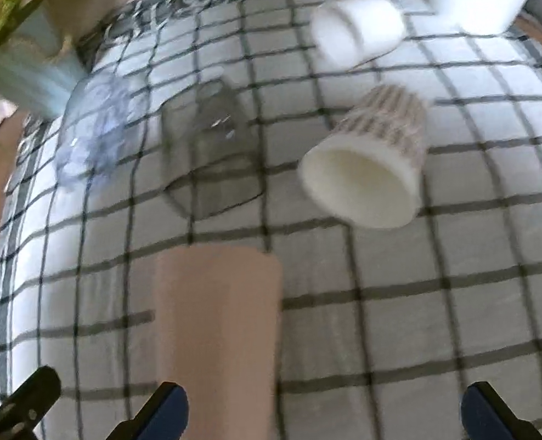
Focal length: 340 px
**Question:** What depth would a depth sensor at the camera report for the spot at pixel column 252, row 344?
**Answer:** The depth is 16.3 cm.

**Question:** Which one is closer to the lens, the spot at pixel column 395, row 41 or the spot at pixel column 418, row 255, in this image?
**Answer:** The closer one is the spot at pixel column 418, row 255.

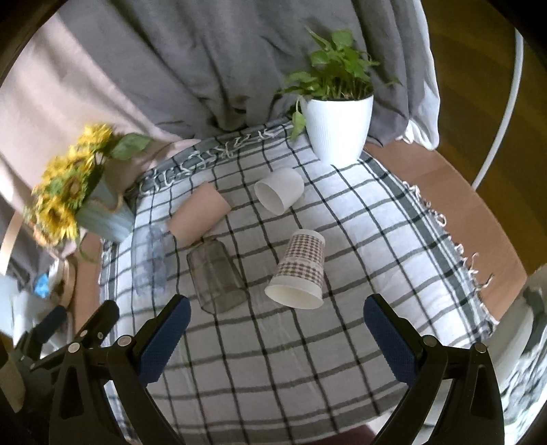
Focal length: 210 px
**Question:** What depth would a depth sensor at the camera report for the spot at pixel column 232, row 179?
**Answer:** The depth is 44.7 cm.

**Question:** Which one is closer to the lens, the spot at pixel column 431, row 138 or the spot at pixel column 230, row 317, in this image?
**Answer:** The closer one is the spot at pixel column 230, row 317.

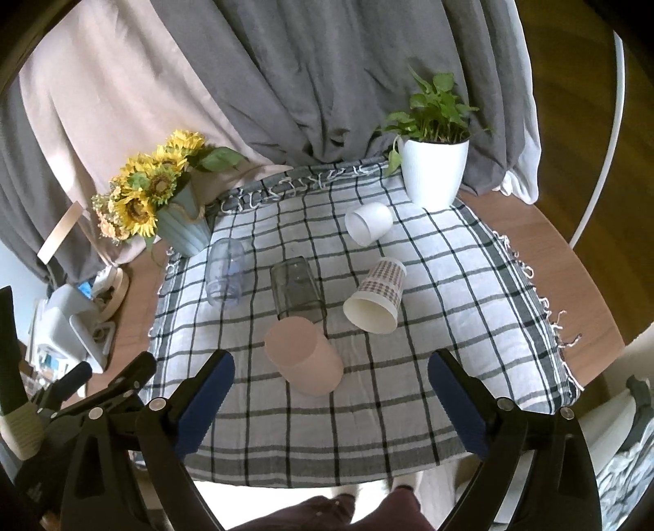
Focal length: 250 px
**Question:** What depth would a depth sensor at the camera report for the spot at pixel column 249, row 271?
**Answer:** The depth is 46.8 cm.

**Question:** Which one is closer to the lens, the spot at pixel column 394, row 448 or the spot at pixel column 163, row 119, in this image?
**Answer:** The closer one is the spot at pixel column 394, row 448.

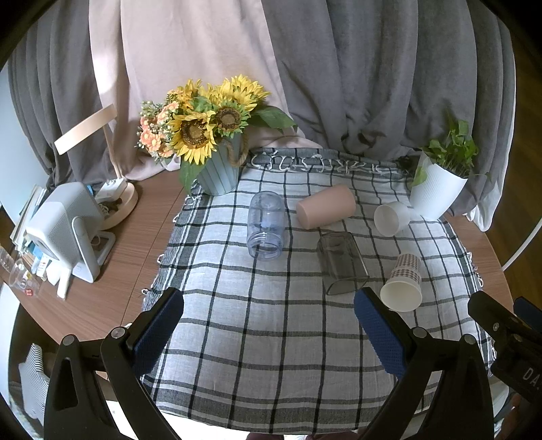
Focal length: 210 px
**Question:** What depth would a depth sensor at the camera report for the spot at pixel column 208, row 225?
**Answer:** The depth is 43.5 cm.

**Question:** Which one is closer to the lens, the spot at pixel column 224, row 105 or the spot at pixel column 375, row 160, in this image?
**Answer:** The closer one is the spot at pixel column 224, row 105.

